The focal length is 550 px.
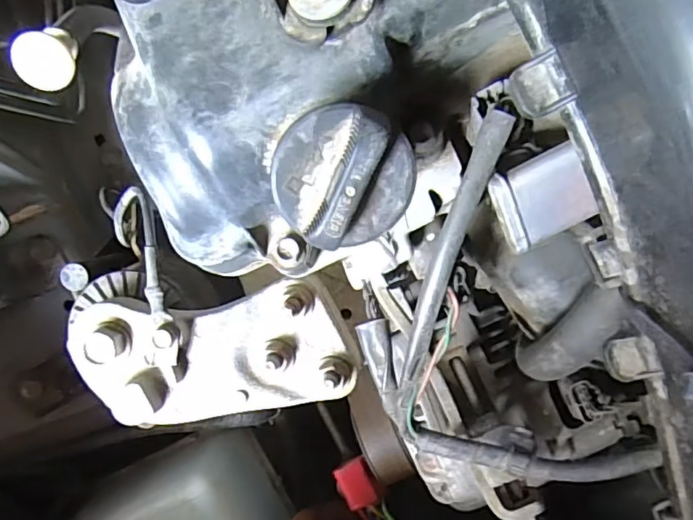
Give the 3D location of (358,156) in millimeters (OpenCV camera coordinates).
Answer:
(4, -31, 164)

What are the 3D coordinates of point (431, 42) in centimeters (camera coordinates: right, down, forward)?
(3.2, -8.2, 20.7)

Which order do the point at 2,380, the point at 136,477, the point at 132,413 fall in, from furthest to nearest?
the point at 136,477 > the point at 2,380 > the point at 132,413

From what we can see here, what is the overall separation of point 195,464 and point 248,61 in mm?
264

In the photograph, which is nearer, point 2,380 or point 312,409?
point 2,380

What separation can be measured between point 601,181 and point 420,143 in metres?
0.10

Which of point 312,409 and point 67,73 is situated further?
point 312,409

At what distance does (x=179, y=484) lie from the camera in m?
0.35

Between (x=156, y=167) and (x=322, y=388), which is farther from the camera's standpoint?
(x=322, y=388)

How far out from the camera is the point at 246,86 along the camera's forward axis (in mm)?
191

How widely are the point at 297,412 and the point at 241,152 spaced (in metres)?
0.27

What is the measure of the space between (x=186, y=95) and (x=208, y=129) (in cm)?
1.4

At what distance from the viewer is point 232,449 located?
1.256 feet

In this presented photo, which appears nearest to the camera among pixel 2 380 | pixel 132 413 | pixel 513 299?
pixel 513 299

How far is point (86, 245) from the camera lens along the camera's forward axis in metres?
0.39

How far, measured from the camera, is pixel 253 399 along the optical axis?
0.946 feet

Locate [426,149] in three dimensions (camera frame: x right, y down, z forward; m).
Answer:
(0.033, -0.045, 0.227)

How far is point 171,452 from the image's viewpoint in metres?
0.40

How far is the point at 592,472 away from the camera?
22.0cm

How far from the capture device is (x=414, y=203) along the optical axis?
238 mm

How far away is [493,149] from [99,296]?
8.95 inches

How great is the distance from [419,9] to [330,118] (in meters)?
0.05

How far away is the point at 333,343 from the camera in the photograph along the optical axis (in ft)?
0.94
